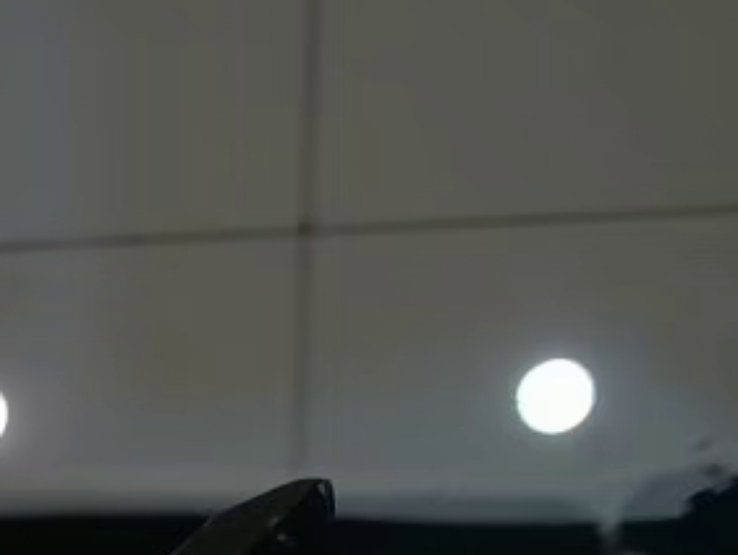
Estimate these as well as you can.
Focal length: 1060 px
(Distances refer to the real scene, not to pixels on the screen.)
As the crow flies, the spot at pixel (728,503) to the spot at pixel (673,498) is 0.04 m.
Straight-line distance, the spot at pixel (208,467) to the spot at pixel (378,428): 0.13 m.
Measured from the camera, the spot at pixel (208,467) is 0.78 m away.
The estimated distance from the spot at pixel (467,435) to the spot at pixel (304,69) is 0.31 m.
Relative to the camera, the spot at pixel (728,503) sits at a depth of 0.64 m.
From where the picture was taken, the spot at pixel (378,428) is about 0.74 m away.
